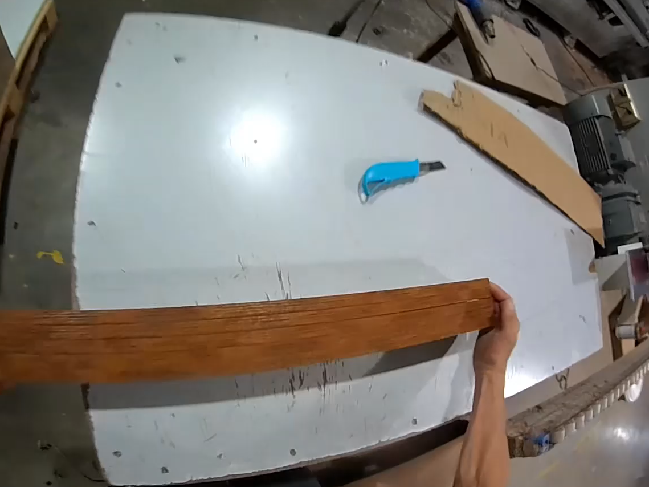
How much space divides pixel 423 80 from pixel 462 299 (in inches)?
17.57

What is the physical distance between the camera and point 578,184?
32.52 inches

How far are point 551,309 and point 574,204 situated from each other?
33.0cm

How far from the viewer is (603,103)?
927 mm

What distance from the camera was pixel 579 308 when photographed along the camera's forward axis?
2.418 ft

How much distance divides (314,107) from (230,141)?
14.9cm

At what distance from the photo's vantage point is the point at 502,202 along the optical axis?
0.67m

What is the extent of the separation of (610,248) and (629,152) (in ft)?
1.26

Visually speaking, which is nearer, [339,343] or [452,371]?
[339,343]

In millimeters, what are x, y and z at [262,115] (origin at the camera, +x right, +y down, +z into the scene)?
(-98, -190, 504)

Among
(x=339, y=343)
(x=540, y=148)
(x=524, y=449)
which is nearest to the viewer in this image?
(x=339, y=343)

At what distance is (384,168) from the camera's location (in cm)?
55.4

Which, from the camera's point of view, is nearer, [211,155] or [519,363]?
[211,155]

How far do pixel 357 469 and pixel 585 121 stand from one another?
1.56 m

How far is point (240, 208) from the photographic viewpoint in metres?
0.46

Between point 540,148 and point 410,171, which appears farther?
point 540,148

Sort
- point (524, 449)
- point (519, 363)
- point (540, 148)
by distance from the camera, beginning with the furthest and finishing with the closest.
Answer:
point (540, 148) → point (519, 363) → point (524, 449)

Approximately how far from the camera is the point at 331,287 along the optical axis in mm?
491

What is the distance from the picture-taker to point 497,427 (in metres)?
0.40

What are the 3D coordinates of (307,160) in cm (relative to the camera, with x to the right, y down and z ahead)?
(-2.7, -12.2, 51.6)

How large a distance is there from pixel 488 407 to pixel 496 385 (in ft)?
0.14

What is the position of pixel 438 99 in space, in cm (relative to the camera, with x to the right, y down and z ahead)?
(21.8, -28.7, 63.3)

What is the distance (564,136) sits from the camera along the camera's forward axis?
86.3cm
